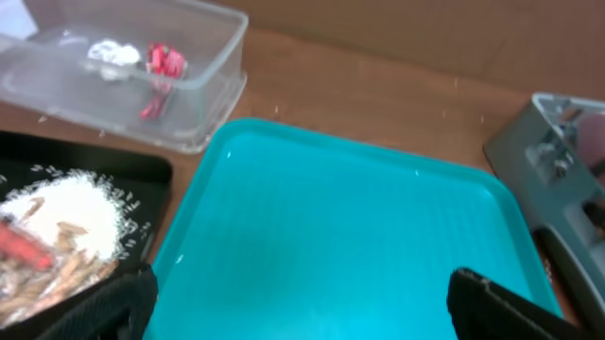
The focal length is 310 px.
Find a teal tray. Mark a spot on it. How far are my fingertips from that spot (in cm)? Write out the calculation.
Where the fingertips would meet: at (300, 279), depth ≈ 9.5 cm
Teal tray: at (328, 227), depth ≈ 34.9 cm
Forward = object depth - fingertip depth = 34.9 - 9.5 = 25.4 cm
Right of the fingertips ≈ 2.9 cm
Down from the fingertips ≈ 3.0 cm
Distance = sqrt(forward^2 + right^2 + down^2) = sqrt(25.4^2 + 2.9^2 + 3.0^2) = 25.7 cm
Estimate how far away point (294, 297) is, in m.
0.29
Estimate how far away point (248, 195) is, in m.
0.36
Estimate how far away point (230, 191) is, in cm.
35.7
